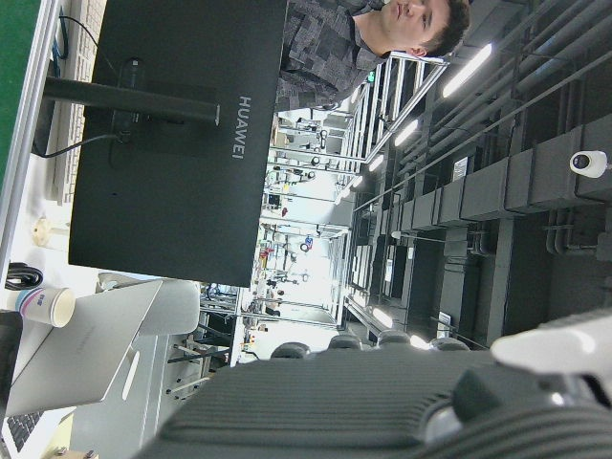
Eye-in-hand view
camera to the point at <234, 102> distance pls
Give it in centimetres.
around 72.5 cm
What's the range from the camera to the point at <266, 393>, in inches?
around 3.8 in
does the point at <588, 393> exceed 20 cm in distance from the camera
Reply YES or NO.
NO
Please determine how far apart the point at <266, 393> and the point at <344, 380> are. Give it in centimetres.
around 1.8 cm
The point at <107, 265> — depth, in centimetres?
around 72.9 cm
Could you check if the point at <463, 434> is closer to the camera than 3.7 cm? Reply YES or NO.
NO
